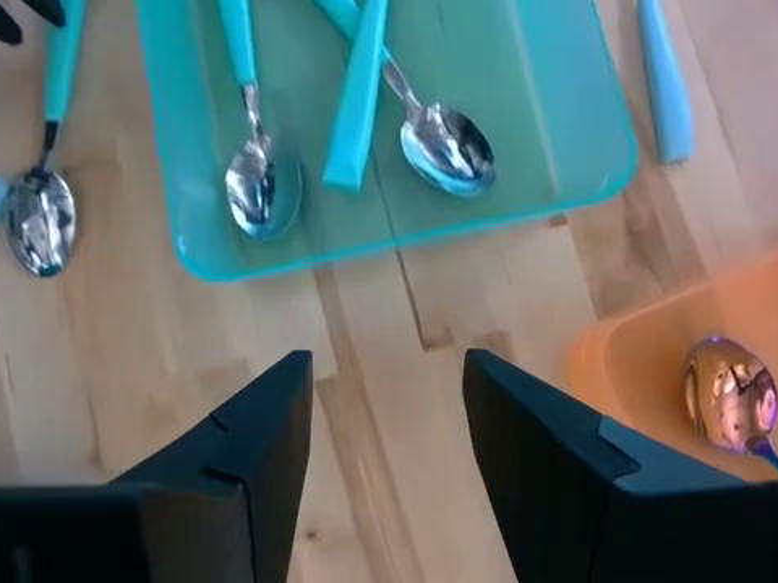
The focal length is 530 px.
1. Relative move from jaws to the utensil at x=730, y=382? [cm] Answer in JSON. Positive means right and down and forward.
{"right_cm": 15.4, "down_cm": 6.2, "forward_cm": 10.4}
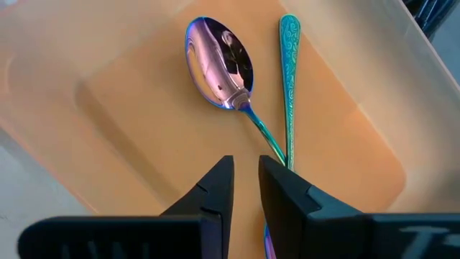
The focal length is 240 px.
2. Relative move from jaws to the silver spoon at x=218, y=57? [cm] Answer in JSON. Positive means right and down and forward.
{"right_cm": -1.7, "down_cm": -4.6, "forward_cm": 5.8}
